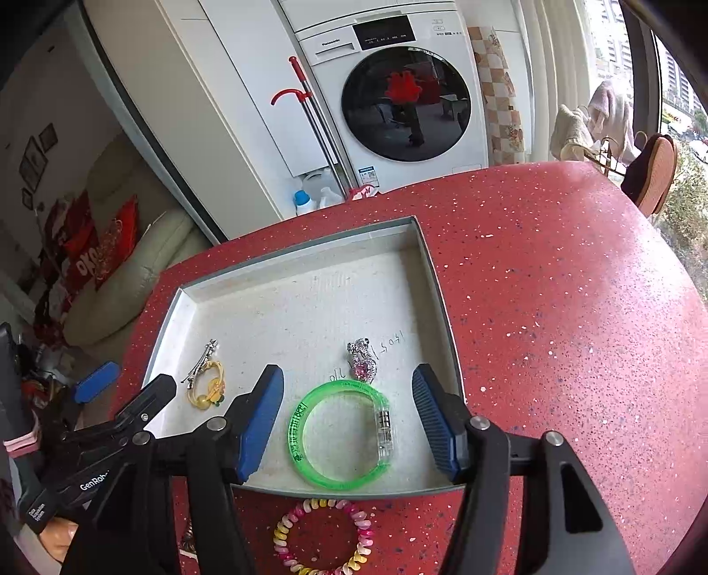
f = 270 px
<question>In terms of distance from the camera, does the spot at pixel (x=235, y=280) exceed the spot at pixel (x=254, y=351)?</question>
<answer>Yes</answer>
<question>Give the depth of the spot at pixel (x=290, y=525) relative to the camera. Answer in inches. Just the number.</question>
<answer>5.2</answer>
<question>Please report the distance between the lens and the spot at pixel (x=309, y=187). Answer in inches. Just the number.</question>
<answer>44.3</answer>
<question>What's the z-distance of the spot at pixel (x=437, y=86) from the camera, in inches? Just the number.</question>
<answer>28.4</answer>
<question>is the spot at pixel (x=477, y=335) nearer to camera compared to the spot at pixel (x=376, y=299)</question>
<answer>Yes</answer>
